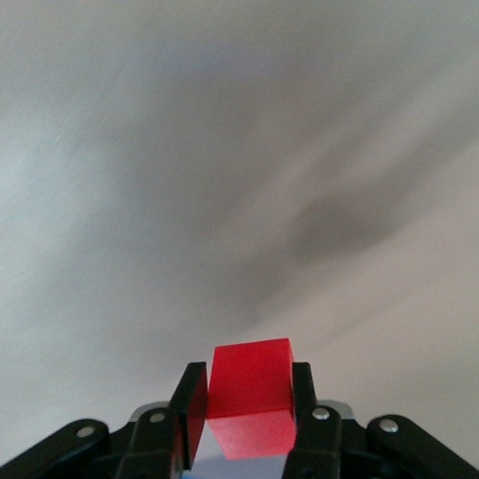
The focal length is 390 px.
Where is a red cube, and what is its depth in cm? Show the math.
Location: (249, 396)
Endpoints: (248, 343), (252, 457)
Size in pixels = sqrt((252 - 248)**2 + (457 - 343)**2) = 114 px
Physical size ~ 4.7 cm
Depth = focal length * physical size / size in pixels = 390 * 4.7 / 114 = 16.1 cm
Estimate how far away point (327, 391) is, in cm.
33.9
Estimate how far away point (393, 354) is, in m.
0.30
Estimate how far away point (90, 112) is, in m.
0.17
